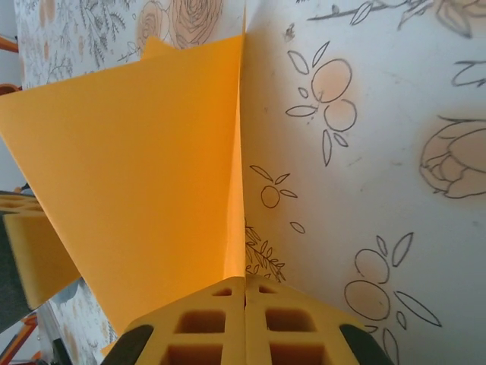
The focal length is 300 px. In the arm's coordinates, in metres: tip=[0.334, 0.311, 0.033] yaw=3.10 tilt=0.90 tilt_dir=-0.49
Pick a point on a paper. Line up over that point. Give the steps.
Paper: pixel (137, 160)
Where the gripper would land: (280, 276)
Gap right in the picture ≈ -0.030 m
Gap up in the picture ≈ 0.041 m
Picture right, in the arm's axes = (cos(yaw), sin(yaw)) = (cos(3.10), sin(3.10)) = (-0.999, 0.042)
Picture up, in the arm's axes = (-sin(yaw), cos(yaw)) = (-0.042, -0.999)
Move = gap right × picture right + gap up × picture up = -0.030 × (-0.999, 0.042) + 0.041 × (-0.042, -0.999) = (0.028, -0.042) m
Goal = tip + move = (0.334, 0.311) + (0.028, -0.042) = (0.362, 0.269) m
Distance to move = √(0.028² + (-0.042)²) = 0.050 m
Lined up to begin with (within 0.02 m)? 0.050 ≥ 0.02, so no
